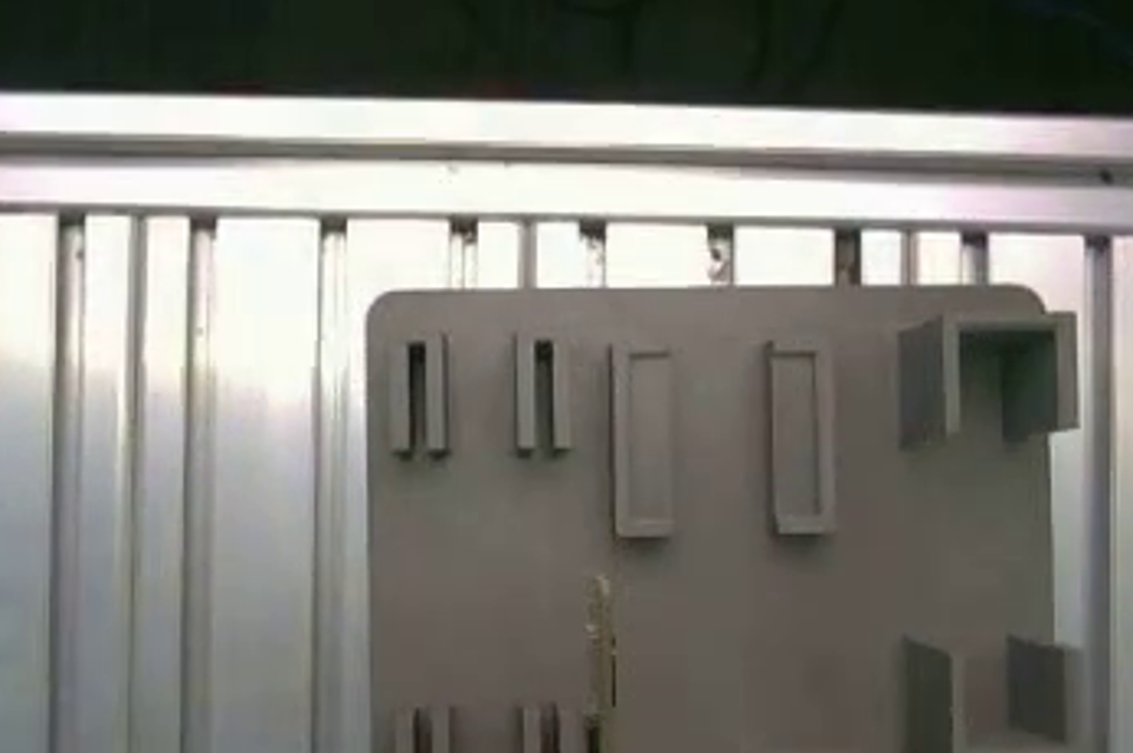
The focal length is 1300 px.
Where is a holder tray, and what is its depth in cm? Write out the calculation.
Pixel: (728, 666)
Opposite edges: (373, 663), (1080, 653)
Apparent span = sqrt((1080 - 373)**2 + (663 - 653)**2) = 707 px
True span ~ 20.1 cm
Depth = focal length * true span / apparent span = 1300 * 20.1 / 707 = 37.0 cm
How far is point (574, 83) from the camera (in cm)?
122.7
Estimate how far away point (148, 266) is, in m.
0.40
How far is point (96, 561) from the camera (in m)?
0.39
